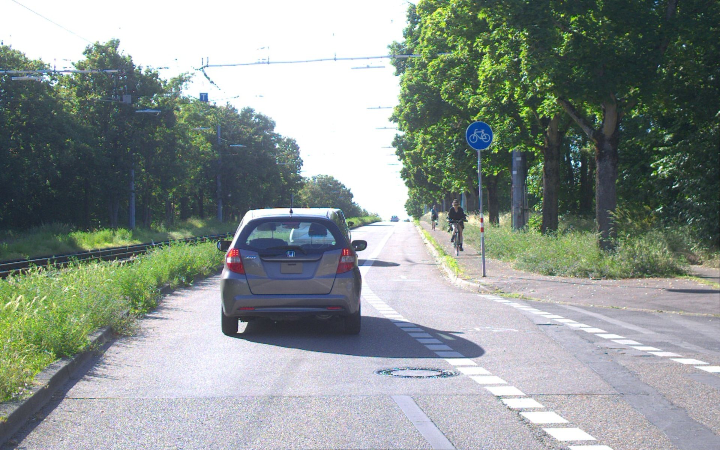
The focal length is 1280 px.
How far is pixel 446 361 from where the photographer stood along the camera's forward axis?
12.5m

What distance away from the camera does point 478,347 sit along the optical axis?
13818 millimetres

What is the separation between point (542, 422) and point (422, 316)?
882cm

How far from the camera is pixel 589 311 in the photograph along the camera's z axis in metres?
19.2

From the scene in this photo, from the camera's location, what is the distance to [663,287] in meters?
22.7

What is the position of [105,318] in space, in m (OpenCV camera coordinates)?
(-2.86, 1.10, 14.60)

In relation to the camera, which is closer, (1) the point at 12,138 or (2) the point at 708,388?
(2) the point at 708,388

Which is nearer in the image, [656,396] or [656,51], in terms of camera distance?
[656,396]

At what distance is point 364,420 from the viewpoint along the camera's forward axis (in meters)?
9.13

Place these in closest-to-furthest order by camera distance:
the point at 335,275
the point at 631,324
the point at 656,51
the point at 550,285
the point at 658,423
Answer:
the point at 658,423 → the point at 335,275 → the point at 631,324 → the point at 550,285 → the point at 656,51

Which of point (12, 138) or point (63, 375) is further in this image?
point (12, 138)

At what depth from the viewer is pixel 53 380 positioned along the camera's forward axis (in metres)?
10.1

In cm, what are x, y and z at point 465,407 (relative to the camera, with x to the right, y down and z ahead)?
(81, 140, 965)

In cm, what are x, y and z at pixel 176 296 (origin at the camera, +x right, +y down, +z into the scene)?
(-297, 124, 2104)

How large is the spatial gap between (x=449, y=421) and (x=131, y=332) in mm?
6933

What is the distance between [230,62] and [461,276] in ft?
73.6

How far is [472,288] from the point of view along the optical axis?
2462 cm

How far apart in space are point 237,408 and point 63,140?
233 ft

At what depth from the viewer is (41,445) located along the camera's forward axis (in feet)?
26.4

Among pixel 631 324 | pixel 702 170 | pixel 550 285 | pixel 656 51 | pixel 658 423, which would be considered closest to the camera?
pixel 658 423

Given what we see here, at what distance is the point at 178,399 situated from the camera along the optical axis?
1016cm

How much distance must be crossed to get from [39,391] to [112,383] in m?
1.49

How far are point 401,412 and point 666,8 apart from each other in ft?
62.7
